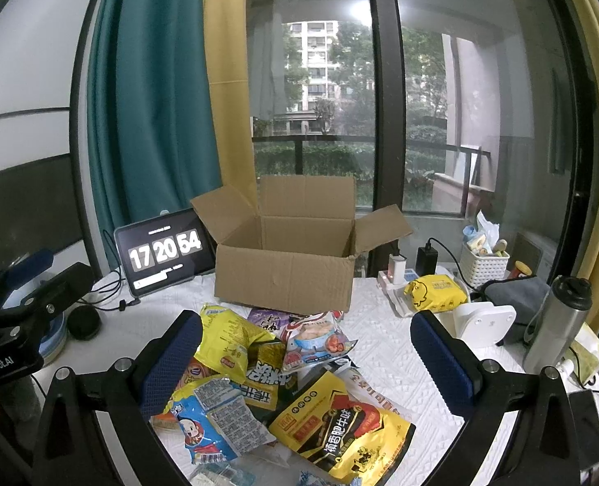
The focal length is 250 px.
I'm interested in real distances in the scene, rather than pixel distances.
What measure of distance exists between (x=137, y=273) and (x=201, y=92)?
44.5 centimetres

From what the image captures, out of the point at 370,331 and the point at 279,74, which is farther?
the point at 279,74

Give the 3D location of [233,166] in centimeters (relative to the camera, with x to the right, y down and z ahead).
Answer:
(-17.1, -19.6, 61.3)

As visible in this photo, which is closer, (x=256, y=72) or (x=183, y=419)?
(x=183, y=419)

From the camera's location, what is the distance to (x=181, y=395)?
0.729ft

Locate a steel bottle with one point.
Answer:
(555, 322)

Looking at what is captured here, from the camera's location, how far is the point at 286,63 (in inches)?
22.48

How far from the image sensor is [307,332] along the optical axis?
1.061ft

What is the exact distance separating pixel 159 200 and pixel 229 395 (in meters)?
0.54

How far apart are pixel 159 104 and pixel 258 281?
498 mm

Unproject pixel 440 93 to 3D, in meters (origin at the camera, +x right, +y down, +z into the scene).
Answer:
(0.378, -0.401, 0.517)

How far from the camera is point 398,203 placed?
608 millimetres

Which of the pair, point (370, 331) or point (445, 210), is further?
point (445, 210)

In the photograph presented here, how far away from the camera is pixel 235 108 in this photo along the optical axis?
52.9 cm

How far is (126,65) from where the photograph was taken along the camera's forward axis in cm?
40.3

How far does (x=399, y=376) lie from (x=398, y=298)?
19.5 cm

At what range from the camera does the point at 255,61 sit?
22.71 inches

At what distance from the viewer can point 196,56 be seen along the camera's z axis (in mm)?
410

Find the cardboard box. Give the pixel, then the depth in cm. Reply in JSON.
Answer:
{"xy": [286, 275], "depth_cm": 45.2}
